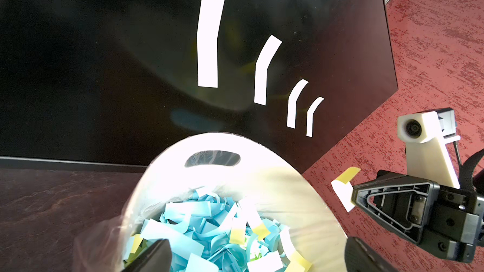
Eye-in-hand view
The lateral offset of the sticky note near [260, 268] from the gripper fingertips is 0.3 cm to the right.
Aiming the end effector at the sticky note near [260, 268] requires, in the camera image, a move down.
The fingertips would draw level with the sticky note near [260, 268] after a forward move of 7.0 cm.
